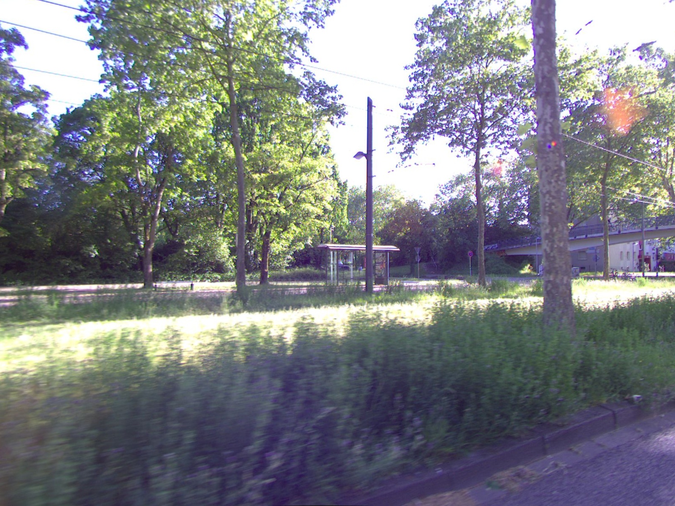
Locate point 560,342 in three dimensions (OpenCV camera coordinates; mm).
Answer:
(2064, 797, 3903)

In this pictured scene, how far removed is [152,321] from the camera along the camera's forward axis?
26.9 feet

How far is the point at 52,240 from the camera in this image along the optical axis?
26.1 meters

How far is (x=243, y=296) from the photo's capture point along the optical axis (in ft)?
41.3

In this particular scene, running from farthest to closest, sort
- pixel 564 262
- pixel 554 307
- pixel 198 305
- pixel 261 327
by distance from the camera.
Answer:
1. pixel 198 305
2. pixel 261 327
3. pixel 564 262
4. pixel 554 307

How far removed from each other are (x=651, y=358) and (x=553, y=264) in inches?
62.6

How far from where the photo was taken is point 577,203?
201ft

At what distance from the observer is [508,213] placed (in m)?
59.6

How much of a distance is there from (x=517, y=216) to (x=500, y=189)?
22.2ft

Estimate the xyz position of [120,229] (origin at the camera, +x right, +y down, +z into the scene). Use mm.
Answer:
(-13711, -1421, 25833)

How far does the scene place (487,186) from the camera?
207ft

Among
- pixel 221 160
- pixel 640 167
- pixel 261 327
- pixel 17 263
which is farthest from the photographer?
pixel 640 167

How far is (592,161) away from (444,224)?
26253mm

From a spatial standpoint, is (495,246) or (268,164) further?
(495,246)

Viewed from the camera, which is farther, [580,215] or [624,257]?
[624,257]

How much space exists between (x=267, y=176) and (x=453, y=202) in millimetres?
42734

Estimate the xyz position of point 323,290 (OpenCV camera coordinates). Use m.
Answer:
(-0.52, 1.34, 15.34)

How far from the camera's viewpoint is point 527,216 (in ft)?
233

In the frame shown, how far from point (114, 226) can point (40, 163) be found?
937cm

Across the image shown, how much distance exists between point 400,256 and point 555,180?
6221 centimetres

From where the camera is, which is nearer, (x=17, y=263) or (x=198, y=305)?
(x=198, y=305)

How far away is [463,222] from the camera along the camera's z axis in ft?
197

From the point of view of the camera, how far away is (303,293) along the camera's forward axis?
1401 cm
